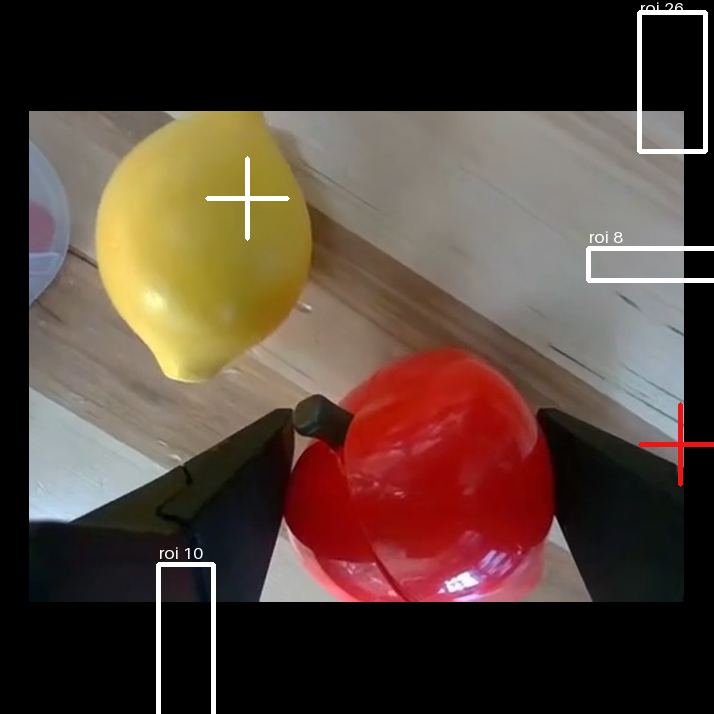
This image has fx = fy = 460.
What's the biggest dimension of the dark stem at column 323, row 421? Approximately 1.1 centimetres
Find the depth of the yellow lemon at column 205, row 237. Approximately 8.2 centimetres
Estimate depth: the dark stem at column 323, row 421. Approximately 8.6 centimetres
